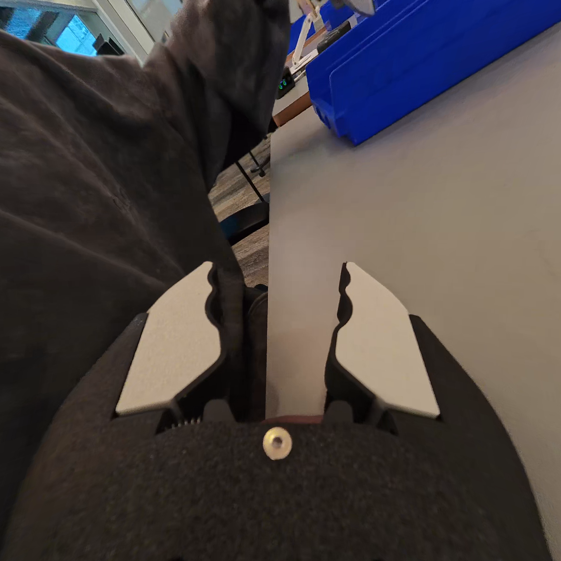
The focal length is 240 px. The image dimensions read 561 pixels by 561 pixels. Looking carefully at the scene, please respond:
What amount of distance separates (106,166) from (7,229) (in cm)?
12.0

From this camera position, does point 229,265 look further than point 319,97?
No

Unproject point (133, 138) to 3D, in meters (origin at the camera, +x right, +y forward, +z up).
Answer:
(-0.171, 0.274, 0.166)

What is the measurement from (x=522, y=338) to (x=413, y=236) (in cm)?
10.7

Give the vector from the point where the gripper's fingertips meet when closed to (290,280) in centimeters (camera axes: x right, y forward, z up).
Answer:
(1.2, 11.5, -0.9)

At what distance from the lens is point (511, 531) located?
0.041 meters

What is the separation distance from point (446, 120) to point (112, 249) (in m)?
0.399

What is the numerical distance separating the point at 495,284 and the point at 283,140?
0.570 metres

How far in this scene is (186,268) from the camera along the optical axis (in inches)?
11.47

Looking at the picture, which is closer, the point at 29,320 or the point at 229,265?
the point at 29,320

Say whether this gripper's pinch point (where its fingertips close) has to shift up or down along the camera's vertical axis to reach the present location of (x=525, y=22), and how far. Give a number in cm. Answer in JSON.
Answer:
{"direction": "up", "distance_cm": 29.6}

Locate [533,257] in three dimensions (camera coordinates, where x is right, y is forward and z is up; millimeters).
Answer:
(161, 150, 15)

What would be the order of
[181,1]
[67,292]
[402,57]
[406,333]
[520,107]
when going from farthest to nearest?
1. [181,1]
2. [402,57]
3. [520,107]
4. [67,292]
5. [406,333]

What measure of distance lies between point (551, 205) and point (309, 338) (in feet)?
0.641

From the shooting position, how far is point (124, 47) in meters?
3.549

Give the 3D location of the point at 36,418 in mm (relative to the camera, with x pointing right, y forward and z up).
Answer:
(-151, 146, -86)

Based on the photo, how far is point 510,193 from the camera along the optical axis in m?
0.184

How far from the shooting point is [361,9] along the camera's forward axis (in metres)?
0.291

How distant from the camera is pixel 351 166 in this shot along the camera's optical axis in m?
0.337

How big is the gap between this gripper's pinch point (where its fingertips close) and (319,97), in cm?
48.5

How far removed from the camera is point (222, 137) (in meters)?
0.359

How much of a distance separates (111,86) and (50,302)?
0.258 meters

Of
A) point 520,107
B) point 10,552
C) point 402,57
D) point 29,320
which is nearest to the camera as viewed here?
point 10,552

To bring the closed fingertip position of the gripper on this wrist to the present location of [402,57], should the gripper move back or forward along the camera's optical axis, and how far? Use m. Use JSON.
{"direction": "forward", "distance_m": 0.146}

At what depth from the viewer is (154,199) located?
0.276m

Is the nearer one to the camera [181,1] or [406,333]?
[406,333]

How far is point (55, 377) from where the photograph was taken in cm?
16.2
